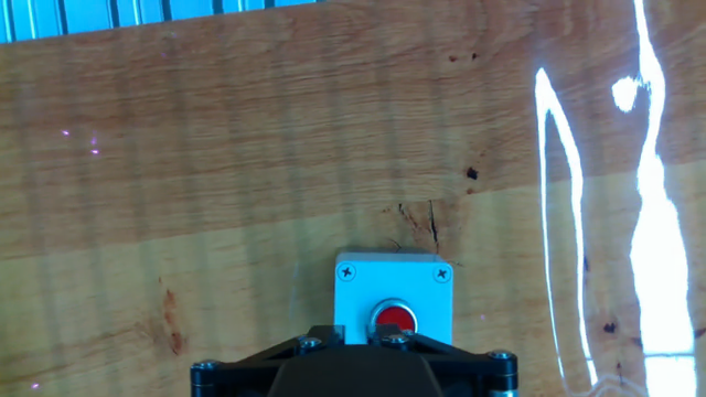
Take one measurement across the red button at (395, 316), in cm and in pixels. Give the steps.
Physical size ≈ 2.1 cm
Endpoints: (380, 313), (414, 322)
Size in the image = √((414 - 380)² + (322 - 313)²) = 35 px
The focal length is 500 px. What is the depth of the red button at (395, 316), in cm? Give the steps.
Distance = focal length · physical size / size in the image = 500 · 2.1 / 35 = 30.0 cm
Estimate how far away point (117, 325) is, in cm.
39.2
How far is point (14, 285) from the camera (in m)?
0.388
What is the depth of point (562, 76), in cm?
39.5
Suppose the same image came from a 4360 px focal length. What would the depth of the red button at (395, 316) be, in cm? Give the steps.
Distance = focal length · physical size / size in the image = 4360 · 2.1 / 35 = 261.6 cm
